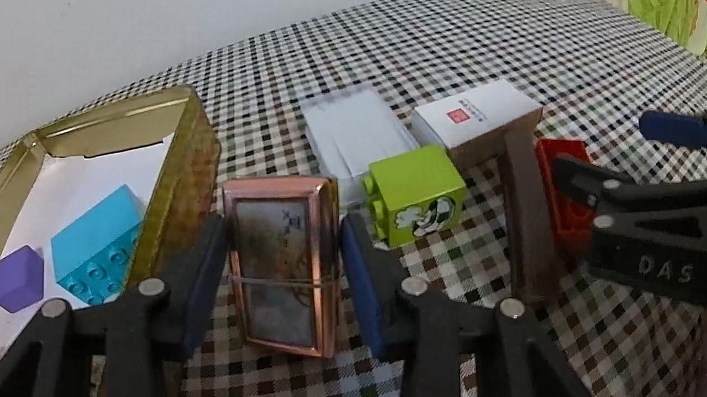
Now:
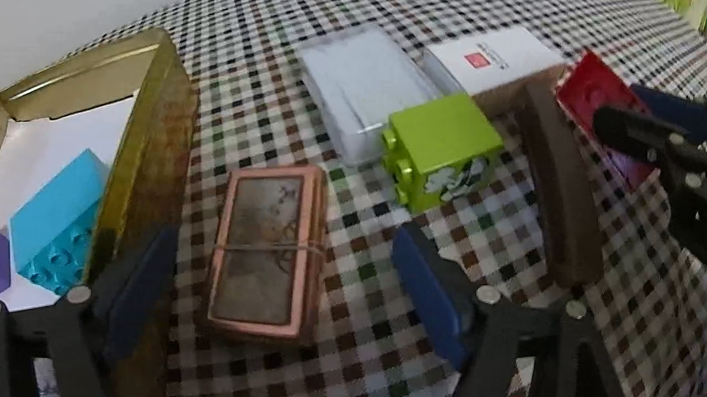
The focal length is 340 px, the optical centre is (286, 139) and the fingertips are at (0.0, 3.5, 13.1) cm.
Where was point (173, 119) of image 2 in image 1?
[199, 163]
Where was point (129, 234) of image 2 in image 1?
[161, 256]
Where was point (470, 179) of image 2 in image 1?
[439, 216]
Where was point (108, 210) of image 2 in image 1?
[146, 234]
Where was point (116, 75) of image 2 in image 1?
[148, 123]
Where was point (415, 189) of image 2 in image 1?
[388, 225]
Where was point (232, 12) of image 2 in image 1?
[249, 70]
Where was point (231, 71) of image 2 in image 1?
[246, 124]
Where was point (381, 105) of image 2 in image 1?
[368, 156]
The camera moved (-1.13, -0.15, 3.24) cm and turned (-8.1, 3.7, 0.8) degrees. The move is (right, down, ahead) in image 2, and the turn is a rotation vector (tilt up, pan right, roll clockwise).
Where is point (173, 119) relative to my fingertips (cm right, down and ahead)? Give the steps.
In image 1: (199, 163)
Lens distortion: small
With the camera's turn undone = (199, 163) rotated by (8.1, -3.7, -0.8) degrees = (175, 116)
Shift in y = 116 − 119 = -3 px, too small to triangulate
Estimated depth ≈ 18.1 cm
Right of the camera ≈ -6.3 cm
Down from the camera ≈ -1.1 cm
Offset = (right, down, depth) − fingertips = (-6.3, -1.1, 18.1) − (0.0, 3.5, 13.1) = (-6.3, -4.6, 5.0) cm
Between the fingers? no
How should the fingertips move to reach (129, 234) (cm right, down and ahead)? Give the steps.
In image 1: (161, 256)
Lens distortion: too large to triangulate
Estimated depth ≈ 12.0 cm
Right of the camera ≈ -6.2 cm
Down from the camera ≈ 3.7 cm
Offset = (right, down, depth) − fingertips = (-6.2, 3.7, 12.0) − (0.0, 3.5, 13.1) = (-6.2, 0.2, -1.1) cm
Between the fingers? no
